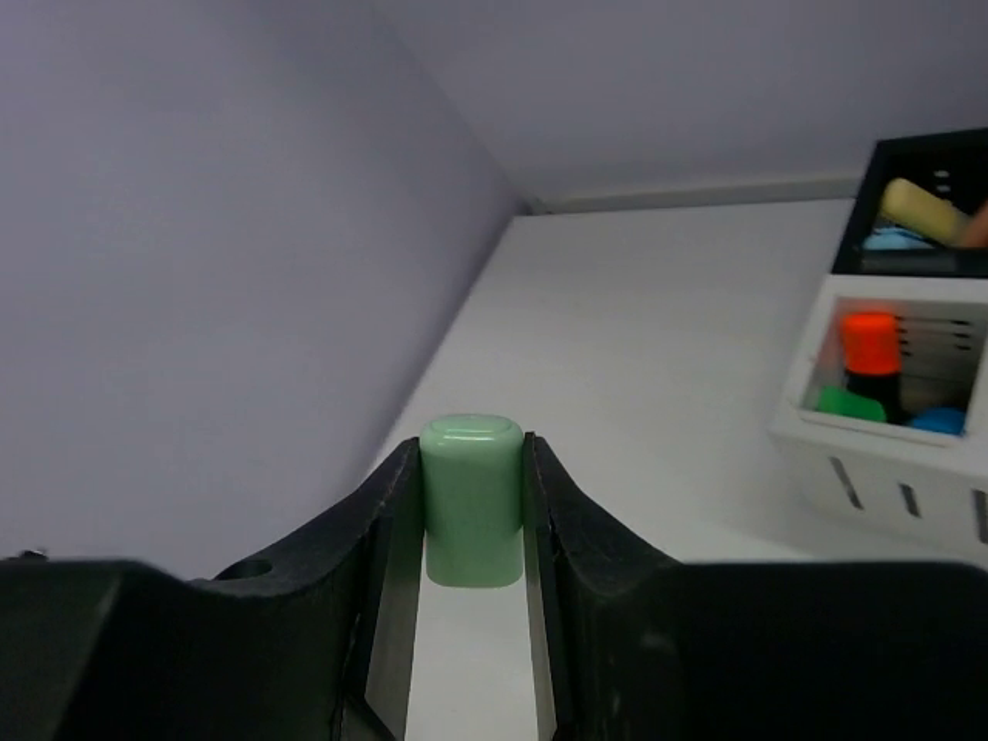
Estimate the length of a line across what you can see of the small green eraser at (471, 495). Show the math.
Physical span ≈ 4.2 cm
Endpoints: (471, 414), (471, 587)
Apparent span = 587 - 414 = 173 px
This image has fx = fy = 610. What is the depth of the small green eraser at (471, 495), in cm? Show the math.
Distance from the camera = focal length · physical span / apparent span = 610 · 4.2 / 173 = 14.8 cm
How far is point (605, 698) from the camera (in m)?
0.053
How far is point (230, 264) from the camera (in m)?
0.608
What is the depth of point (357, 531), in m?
0.090
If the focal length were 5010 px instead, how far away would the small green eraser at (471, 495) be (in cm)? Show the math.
Distance from the camera = focal length · physical span / apparent span = 5010 · 4.2 / 173 = 121.6 cm
